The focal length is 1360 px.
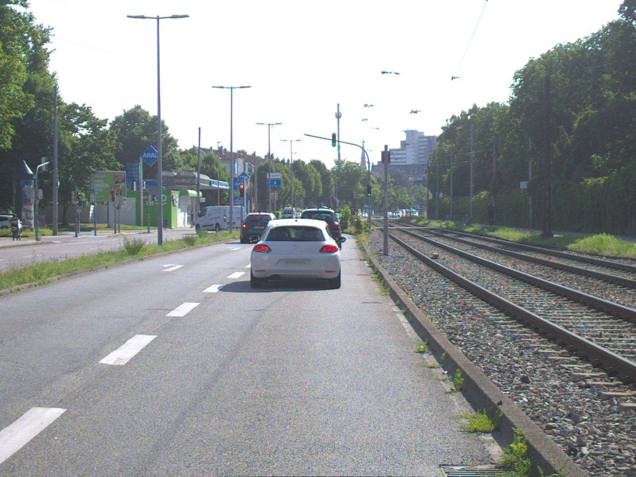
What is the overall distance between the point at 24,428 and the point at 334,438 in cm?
215

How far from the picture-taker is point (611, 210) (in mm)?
72345

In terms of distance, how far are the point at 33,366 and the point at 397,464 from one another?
5.89 m

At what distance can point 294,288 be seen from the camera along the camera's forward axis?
26.5 metres

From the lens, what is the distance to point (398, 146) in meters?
44.6

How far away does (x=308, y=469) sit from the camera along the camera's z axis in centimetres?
813

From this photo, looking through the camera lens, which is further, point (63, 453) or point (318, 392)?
point (318, 392)

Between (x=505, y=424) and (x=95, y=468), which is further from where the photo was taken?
(x=505, y=424)

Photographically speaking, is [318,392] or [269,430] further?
[318,392]

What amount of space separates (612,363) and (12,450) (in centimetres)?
617

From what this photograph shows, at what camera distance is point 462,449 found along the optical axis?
29.3ft

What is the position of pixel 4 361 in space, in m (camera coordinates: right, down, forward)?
(-3.08, 1.21, 13.39)

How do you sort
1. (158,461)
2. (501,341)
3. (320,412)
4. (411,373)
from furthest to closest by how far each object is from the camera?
(501,341) > (411,373) > (320,412) > (158,461)

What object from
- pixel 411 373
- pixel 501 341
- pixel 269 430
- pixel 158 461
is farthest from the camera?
pixel 501 341

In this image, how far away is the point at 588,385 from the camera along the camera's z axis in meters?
11.4

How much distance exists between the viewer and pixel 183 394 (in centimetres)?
1136

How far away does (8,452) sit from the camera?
8524mm

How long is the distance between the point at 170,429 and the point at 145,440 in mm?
388

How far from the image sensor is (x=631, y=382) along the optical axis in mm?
11639

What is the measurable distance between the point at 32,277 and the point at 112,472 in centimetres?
1925

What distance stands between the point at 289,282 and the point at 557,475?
18.5 metres

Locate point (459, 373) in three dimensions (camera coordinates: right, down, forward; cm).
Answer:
(136, 129, 1310)

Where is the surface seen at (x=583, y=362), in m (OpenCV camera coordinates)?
(2.53, 1.17, 13.00)
